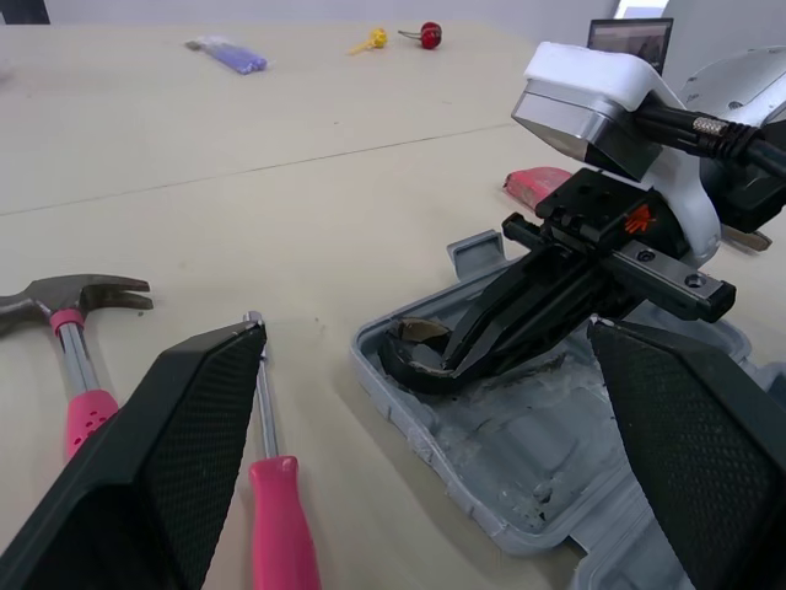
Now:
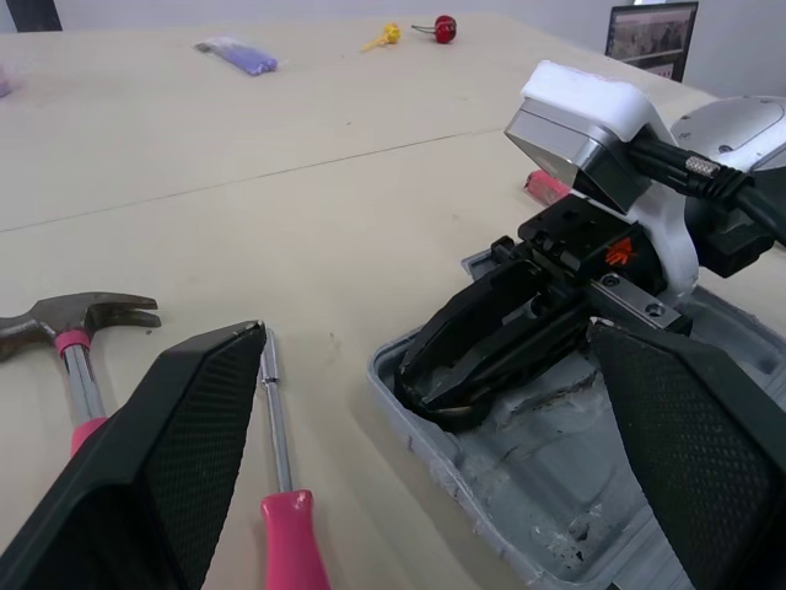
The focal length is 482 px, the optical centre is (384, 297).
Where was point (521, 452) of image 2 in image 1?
[493, 425]
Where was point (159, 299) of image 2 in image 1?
[151, 282]
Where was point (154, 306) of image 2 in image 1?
[146, 289]
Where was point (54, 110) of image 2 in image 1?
[45, 102]
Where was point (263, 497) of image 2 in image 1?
[251, 463]
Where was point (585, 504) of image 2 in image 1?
[549, 471]
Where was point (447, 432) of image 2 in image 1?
[425, 404]
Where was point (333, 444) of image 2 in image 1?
[316, 416]
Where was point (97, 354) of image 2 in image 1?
[91, 333]
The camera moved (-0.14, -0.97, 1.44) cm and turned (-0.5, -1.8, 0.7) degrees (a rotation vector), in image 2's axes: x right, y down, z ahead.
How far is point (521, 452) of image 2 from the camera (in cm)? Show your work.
Match in image 1: (493, 425)
Lens distortion: small
Without the rotation = (493, 425) rotated by (0.5, 1.8, -0.7) degrees = (510, 420)
Disparity in y = 420 - 452 = -32 px
Pixels from centre = 420 - 297 = 123 px
Depth = (focal length · move down - pixels from centre · move ahead) / disparity = (482 · (-0.97) - 123 · 1.44) / (-32) = (-467.54 - 177.12) / (-32) = -644.66 / (-32) = 20.1 cm
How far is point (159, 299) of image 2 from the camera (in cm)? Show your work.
Match in image 1: (151, 282)
Lens distortion: small
Without the rotation = (151, 282) rotated by (0.5, 1.8, -0.7) degrees = (169, 281)
Disparity in y = 281 - 299 = -18 px
Pixels from centre = 281 - 297 = -16 px
Depth = (focal length · move down - pixels from centre · move ahead) / disparity = (482 · (-0.97) - (-16) · 1.44) / (-18) = (-467.54 - (-23.04)) / (-18) = -444.5 / (-18) = 24.7 cm
